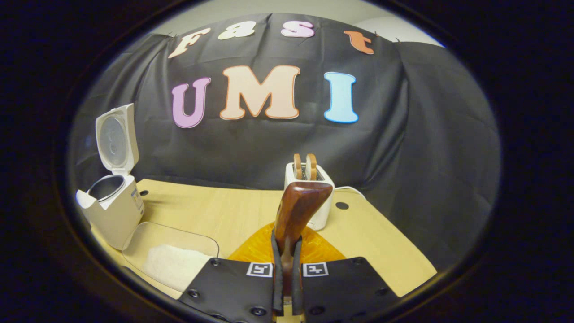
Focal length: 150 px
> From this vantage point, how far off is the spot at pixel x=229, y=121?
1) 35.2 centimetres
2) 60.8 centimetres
2
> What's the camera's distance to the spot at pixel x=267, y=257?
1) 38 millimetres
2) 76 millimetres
2
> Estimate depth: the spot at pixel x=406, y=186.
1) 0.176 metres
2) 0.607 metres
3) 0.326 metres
2
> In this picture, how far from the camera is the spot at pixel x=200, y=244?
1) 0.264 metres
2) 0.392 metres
1
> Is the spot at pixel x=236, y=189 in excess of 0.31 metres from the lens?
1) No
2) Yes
2
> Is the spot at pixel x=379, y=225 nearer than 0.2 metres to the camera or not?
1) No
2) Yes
1
